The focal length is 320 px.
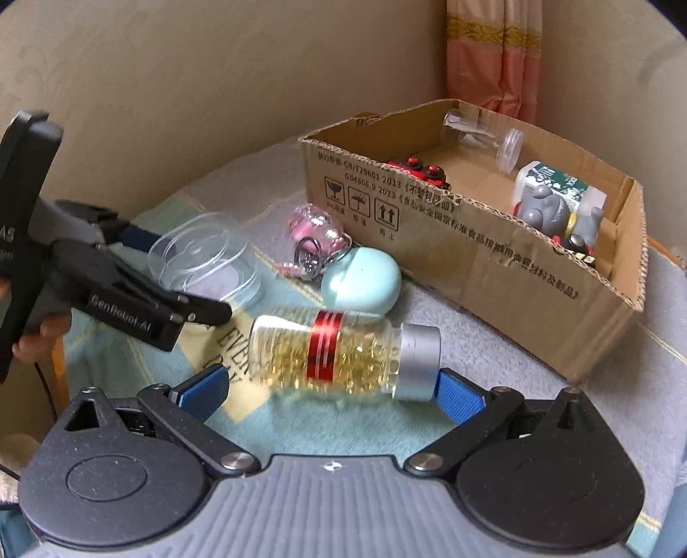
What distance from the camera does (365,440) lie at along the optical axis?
15.6 cm

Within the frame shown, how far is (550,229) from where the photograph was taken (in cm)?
18.6

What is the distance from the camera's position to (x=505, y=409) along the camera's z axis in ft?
0.246

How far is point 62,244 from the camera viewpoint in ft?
0.405

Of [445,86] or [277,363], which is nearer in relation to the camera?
[277,363]

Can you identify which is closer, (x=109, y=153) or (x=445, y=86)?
(x=109, y=153)

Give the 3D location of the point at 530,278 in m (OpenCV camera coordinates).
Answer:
(0.105, -0.008, 0.146)

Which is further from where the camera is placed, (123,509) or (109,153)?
(109,153)

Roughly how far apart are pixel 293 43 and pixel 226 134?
0.608 feet

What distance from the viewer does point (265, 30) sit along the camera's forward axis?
339 millimetres

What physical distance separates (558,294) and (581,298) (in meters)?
0.013

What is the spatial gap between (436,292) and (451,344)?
3.9 centimetres

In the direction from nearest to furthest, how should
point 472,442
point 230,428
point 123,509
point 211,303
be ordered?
point 123,509 → point 472,442 → point 230,428 → point 211,303

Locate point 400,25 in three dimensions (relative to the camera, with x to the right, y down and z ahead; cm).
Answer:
(14.3, -56.1, 48.1)

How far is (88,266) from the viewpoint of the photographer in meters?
0.127

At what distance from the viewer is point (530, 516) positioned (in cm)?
3.5

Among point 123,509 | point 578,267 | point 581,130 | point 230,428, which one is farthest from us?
point 581,130

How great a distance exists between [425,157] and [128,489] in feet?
1.212

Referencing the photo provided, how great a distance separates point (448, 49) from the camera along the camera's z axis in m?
0.557

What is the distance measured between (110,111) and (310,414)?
1.311 ft

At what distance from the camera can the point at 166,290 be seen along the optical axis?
0.164m

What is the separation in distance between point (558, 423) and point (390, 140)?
0.297 m

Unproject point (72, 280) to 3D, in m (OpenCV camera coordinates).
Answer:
(-0.121, -0.007, 0.113)
